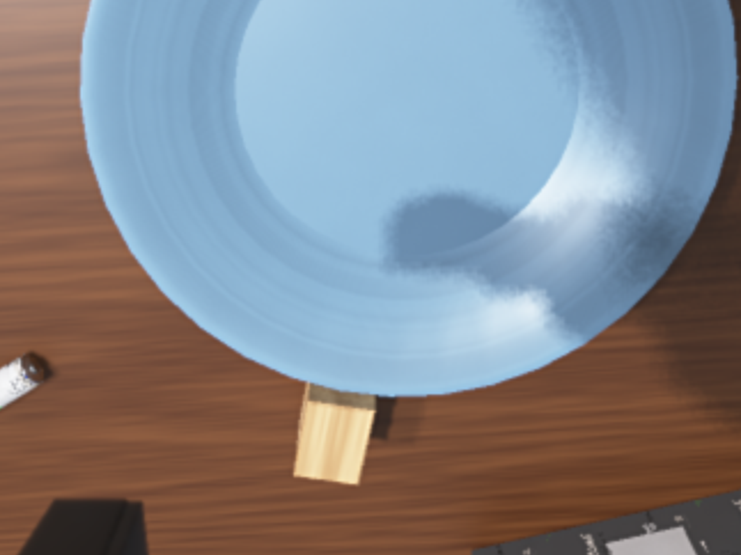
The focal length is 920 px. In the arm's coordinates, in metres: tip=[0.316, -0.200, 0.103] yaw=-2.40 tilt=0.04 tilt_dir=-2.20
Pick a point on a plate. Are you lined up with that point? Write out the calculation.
Plate: at (409, 81)
Going straight down, the gripper lands at: (408, 126)
Error right in the image ≈ 0.000 m
Error up in the image ≈ 0.013 m
Image right, in the arm's axes = (cos(yaw), sin(yaw)) = (cos(-2.40), sin(-2.40)) = (-0.737, -0.675)
Image up, in the arm's axes = (-sin(yaw), cos(yaw)) = (0.675, -0.737)
Move = error right × image right + error up × image up = 0.000 × (-0.737, -0.675) + 0.013 × (0.675, -0.737) = (0.009, -0.010) m
Target = tip + move = (0.316, -0.200) + (0.009, -0.010) = (0.325, -0.210) m
Distance to move = √(0.009² + (-0.010)²) = 0.013 m
Lined up (within 0.02 m)? 0.013 < 0.02, so yes
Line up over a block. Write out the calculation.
Block: at (333, 434)
Going straight down, the gripper lands at: (408, 126)
Error right in the image ≈ -0.022 m
Error up in the image ≈ -0.085 m
Image right, in the arm's axes = (cos(yaw), sin(yaw)) = (cos(-2.40), sin(-2.40)) = (-0.737, -0.675)
Image up, in the arm's axes = (-sin(yaw), cos(yaw)) = (0.675, -0.737)
Move = error right × image right + error up × image up = -0.022 × (-0.737, -0.675) + (-0.085) × (0.675, -0.737) = (-0.041, 0.077) m
Target = tip + move = (0.316, -0.200) + (-0.041, 0.077) = (0.275, -0.123) m
Distance to move = √((-0.041)² + 0.077²) = 0.087 m
Lined up before moving (within 0.02 m)? 0.087 ≥ 0.02, so no
